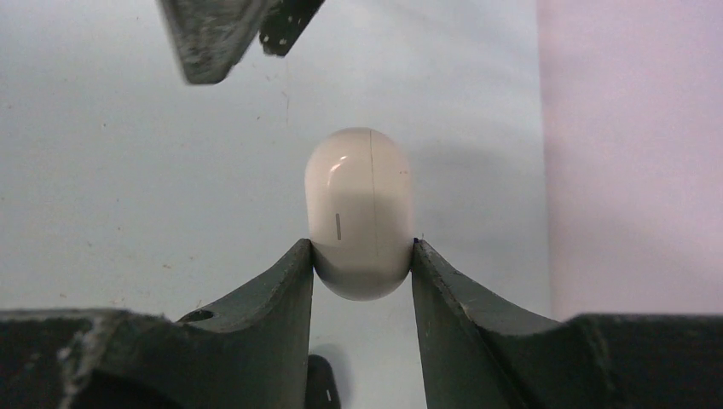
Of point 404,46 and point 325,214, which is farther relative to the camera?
point 404,46

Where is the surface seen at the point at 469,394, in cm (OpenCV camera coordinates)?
(2.0, 3.6, 7.0)

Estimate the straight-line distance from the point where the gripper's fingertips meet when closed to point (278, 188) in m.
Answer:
0.191

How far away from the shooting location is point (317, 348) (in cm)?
32.8

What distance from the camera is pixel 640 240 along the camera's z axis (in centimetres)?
43.1

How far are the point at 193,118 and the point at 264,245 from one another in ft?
0.386

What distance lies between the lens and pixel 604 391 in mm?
36

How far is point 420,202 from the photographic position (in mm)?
406

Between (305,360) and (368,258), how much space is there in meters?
0.041

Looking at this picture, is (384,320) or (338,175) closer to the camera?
(338,175)

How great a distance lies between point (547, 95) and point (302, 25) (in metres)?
0.481

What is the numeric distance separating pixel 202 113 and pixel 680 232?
1.642 feet

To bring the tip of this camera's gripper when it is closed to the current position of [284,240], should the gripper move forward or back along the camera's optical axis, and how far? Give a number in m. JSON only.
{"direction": "forward", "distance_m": 0.171}

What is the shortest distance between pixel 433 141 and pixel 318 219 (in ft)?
1.045

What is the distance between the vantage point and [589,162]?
19.18 inches

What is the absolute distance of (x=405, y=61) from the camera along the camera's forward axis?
16.27 inches

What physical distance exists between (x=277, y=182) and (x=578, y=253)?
0.410 m

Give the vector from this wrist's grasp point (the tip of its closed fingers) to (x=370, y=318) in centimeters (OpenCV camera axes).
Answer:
(0.6, 9.3, 21.0)

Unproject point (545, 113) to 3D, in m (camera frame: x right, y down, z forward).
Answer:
(0.270, -0.138, 0.545)

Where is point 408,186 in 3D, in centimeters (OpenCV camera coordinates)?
(1.6, -0.7, 13.5)

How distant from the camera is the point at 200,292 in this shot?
28.2 centimetres

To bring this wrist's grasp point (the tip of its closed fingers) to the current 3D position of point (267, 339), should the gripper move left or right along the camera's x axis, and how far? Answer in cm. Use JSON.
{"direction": "left", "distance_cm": 2.0}

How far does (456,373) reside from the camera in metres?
0.079

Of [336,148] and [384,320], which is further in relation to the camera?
[384,320]

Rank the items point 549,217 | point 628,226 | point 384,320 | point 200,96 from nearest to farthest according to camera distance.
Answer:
point 200,96 → point 384,320 → point 628,226 → point 549,217

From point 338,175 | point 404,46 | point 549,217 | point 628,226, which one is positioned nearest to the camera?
point 338,175

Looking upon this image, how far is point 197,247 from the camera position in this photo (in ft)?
0.933
